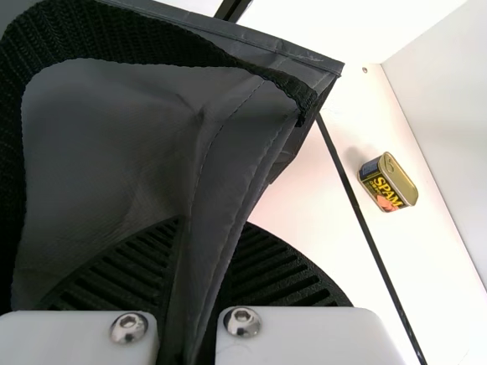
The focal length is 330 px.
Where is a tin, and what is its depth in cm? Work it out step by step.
Pixel: (387, 183)
Edge pixels: (370, 161), (405, 207)
Apparent size = √((405 - 370)² + (207 - 161)²) = 58 px
True size ≈ 9.6 cm
Distance from the camera = focal length · true size / apparent size = 330 · 9.6 / 58 = 54.6 cm
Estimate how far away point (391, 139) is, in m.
0.654
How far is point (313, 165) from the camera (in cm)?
50.4
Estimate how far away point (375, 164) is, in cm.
53.3
